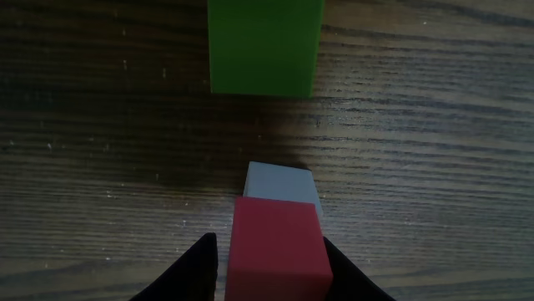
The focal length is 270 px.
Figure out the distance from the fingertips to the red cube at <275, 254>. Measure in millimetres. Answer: 31 mm
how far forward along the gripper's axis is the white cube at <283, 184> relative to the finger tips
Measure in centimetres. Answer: 1.4 cm
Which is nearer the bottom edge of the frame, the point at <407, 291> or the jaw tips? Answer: the point at <407, 291>
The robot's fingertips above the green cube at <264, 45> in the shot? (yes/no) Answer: no
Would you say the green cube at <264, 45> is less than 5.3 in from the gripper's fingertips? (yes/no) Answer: yes
